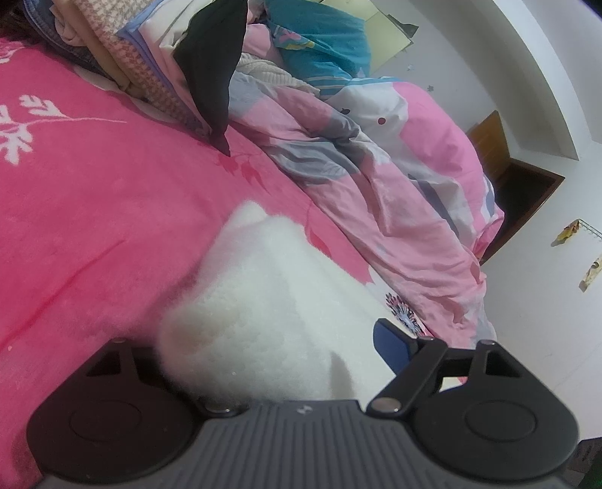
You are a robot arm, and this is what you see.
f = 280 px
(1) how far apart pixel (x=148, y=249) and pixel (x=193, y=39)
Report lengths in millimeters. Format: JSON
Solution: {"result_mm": 249}
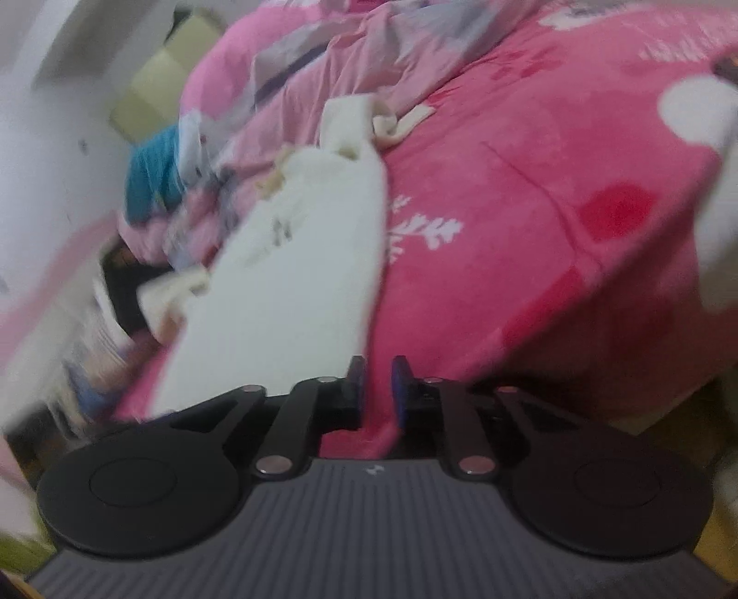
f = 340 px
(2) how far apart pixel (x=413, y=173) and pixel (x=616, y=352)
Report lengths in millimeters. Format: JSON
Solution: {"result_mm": 263}
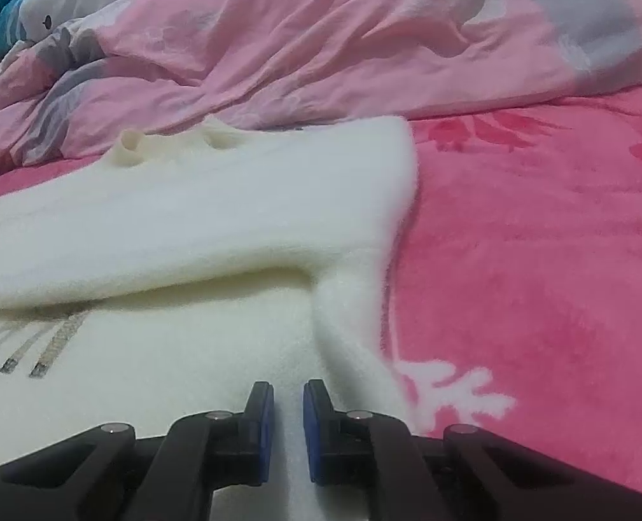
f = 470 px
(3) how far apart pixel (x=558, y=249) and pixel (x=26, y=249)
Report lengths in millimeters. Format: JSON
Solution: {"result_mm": 300}
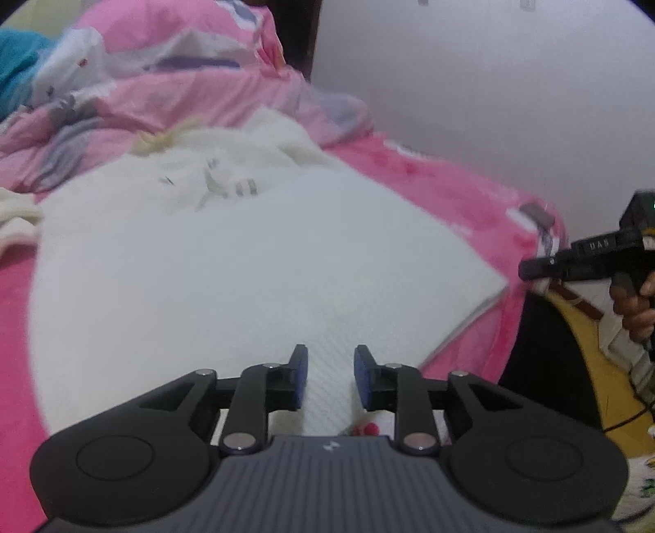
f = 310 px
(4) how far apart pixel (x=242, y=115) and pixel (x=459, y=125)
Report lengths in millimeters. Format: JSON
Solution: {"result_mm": 1317}
